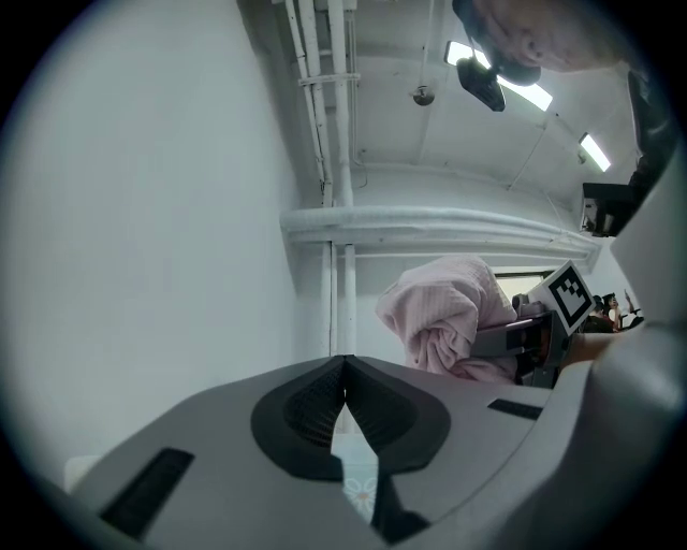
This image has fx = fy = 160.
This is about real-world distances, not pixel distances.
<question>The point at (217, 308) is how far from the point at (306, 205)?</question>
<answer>About 4.6 feet</answer>
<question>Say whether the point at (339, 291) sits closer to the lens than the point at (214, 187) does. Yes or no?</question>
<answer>No</answer>
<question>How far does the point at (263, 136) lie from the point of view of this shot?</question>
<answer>About 2.5 feet</answer>
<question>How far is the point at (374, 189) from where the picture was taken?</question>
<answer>About 5.5 feet</answer>
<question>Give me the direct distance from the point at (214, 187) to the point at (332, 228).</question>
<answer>About 2.9 feet</answer>
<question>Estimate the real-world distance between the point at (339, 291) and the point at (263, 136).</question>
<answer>About 4.2 feet</answer>
